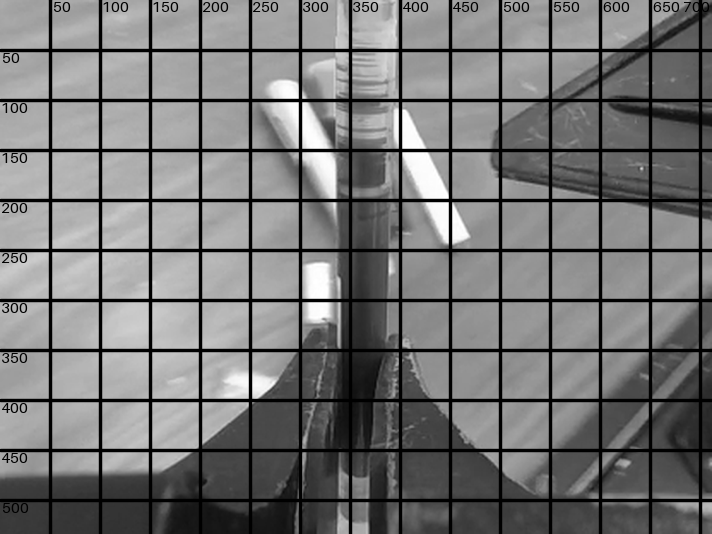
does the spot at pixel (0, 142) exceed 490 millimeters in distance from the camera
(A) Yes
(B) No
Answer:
B
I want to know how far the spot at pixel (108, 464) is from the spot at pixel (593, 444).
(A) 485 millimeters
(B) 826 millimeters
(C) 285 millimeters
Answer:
C
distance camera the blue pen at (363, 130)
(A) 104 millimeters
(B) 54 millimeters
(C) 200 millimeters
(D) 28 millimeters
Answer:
A
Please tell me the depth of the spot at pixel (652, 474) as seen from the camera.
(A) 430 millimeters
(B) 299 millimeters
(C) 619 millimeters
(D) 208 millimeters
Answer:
A
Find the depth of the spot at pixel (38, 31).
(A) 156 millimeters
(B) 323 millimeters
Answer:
B
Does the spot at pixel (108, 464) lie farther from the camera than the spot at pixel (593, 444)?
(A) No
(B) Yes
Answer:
A
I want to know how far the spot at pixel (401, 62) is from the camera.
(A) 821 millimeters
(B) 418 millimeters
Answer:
B
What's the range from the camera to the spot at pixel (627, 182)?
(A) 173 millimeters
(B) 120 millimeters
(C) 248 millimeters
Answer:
A
